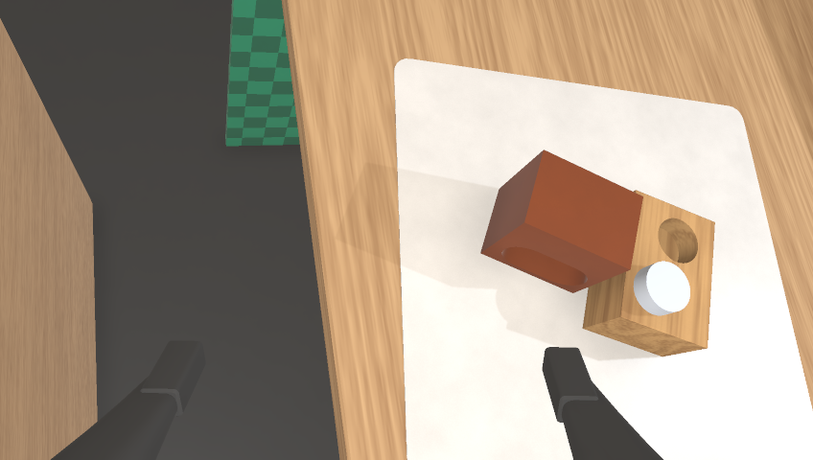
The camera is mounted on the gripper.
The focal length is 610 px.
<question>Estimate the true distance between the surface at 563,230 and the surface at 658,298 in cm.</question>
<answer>8.5 cm.</answer>
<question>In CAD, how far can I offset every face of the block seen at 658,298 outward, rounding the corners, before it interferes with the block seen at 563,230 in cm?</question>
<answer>0.9 cm.</answer>
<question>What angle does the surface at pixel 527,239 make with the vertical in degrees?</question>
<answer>0°.</answer>
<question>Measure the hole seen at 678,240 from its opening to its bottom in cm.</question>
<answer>2.1 cm.</answer>
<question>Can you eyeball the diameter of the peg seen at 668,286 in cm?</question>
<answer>3.6 cm.</answer>
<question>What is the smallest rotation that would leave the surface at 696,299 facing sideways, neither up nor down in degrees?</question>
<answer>90°.</answer>
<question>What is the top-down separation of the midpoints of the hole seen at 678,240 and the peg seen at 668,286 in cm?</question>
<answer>4.9 cm.</answer>
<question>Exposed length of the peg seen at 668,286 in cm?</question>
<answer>1.4 cm.</answer>
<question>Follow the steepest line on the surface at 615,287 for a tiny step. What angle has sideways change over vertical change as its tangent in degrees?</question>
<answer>0°.</answer>
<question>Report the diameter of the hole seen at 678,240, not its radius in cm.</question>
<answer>3.6 cm.</answer>
